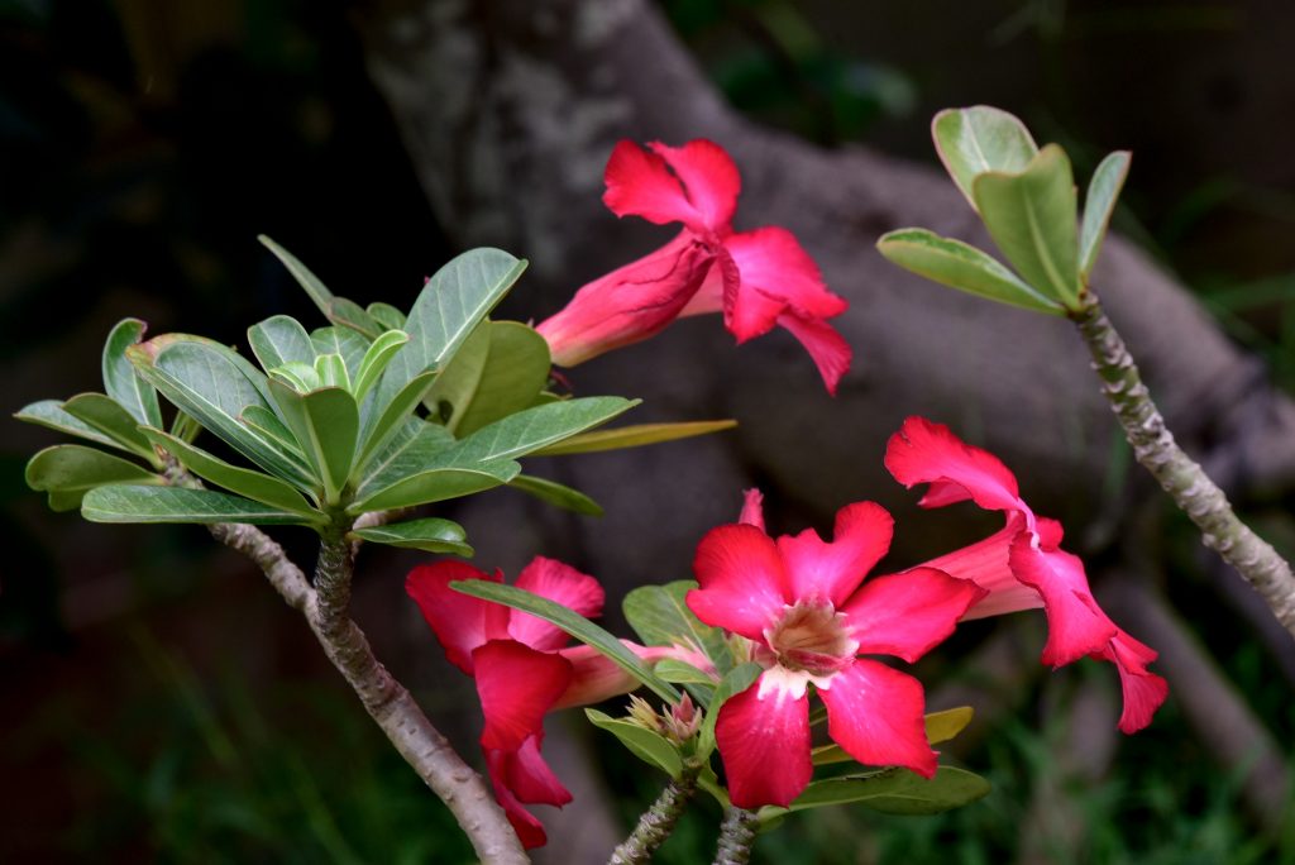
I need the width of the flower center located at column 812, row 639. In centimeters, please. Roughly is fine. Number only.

2

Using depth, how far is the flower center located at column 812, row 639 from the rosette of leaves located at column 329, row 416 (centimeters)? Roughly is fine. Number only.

11

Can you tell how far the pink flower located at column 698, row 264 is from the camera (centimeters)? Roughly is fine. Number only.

49

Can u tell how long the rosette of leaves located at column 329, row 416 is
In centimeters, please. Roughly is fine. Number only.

15

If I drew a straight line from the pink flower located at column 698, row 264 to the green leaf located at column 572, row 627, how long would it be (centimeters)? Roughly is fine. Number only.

10

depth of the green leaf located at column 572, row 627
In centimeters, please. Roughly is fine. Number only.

43

